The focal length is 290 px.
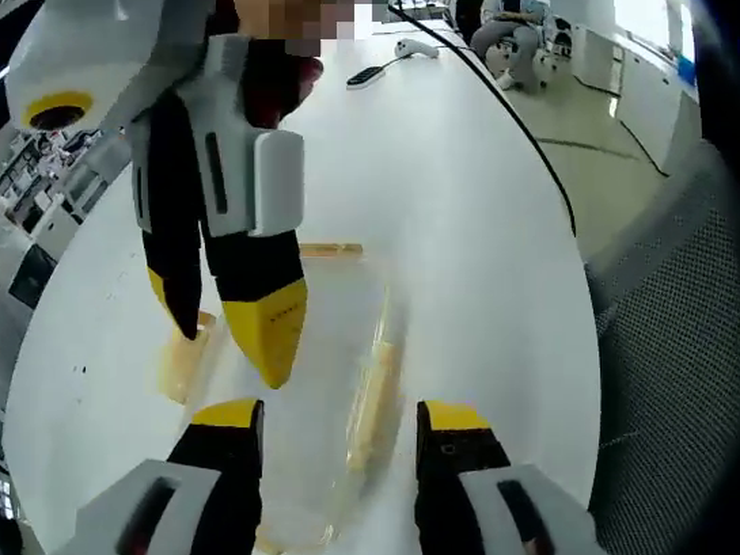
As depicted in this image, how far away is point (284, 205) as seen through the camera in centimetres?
8.4

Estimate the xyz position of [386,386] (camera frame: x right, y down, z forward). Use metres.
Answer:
(0.013, 0.077, 0.195)

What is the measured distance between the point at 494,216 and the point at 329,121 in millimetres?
329

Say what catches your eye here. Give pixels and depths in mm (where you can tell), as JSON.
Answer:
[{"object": "white table", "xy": [454, 178], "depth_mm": 297}, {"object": "grey mesh chair", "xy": [672, 341]}, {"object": "clear plastic container", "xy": [319, 395]}, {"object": "black cable", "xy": [520, 124]}]

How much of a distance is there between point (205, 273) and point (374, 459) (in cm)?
26.2

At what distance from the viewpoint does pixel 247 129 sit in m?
0.069

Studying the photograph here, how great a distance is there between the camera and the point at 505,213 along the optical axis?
25.8cm

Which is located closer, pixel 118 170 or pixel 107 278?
pixel 107 278

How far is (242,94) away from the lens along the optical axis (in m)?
0.066

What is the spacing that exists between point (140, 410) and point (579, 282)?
0.443 meters

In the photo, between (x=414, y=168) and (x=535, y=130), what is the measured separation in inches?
77.44

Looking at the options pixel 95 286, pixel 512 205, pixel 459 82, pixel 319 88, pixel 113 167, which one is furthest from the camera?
pixel 113 167

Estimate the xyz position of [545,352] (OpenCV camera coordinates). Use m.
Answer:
(0.133, 0.056, 0.183)

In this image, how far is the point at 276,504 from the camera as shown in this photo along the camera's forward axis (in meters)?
0.153

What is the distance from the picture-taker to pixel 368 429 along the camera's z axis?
0.178 meters

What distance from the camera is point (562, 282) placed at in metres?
0.208

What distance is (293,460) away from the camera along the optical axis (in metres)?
0.172

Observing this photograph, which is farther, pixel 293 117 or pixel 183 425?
pixel 293 117
